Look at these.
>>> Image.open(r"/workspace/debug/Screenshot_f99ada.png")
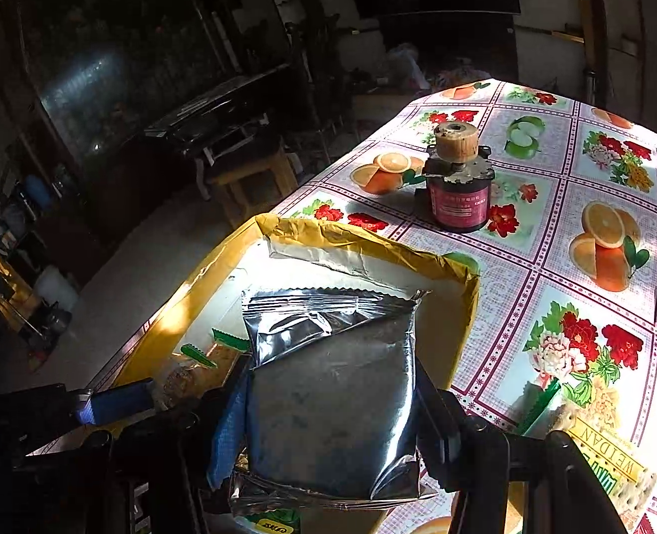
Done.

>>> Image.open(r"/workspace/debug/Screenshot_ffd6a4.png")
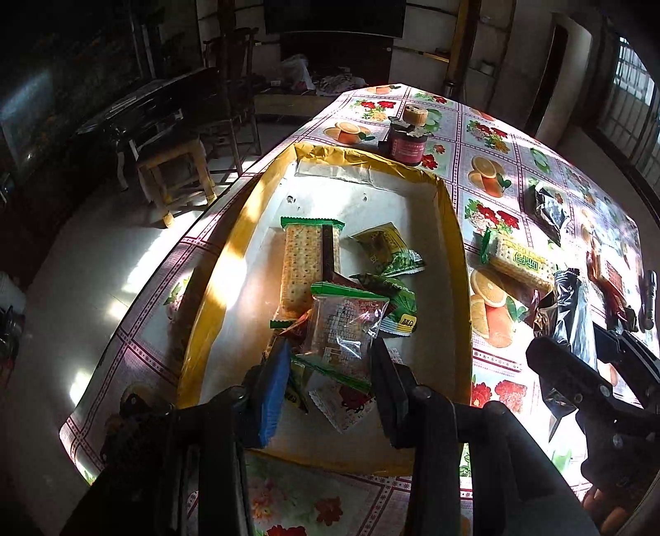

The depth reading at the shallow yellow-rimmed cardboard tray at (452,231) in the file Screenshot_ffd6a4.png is 23cm.
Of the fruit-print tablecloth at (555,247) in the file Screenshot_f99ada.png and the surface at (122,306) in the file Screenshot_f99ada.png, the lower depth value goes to the fruit-print tablecloth at (555,247) in the file Screenshot_f99ada.png.
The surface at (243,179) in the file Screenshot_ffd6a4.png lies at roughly 30cm from the camera.
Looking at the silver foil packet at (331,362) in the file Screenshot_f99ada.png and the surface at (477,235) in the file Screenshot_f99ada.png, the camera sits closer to the silver foil packet at (331,362) in the file Screenshot_f99ada.png.
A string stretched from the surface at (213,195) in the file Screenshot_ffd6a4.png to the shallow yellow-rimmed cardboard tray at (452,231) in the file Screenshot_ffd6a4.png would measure 145cm.
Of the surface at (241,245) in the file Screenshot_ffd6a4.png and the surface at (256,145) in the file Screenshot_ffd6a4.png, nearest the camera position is the surface at (241,245) in the file Screenshot_ffd6a4.png.
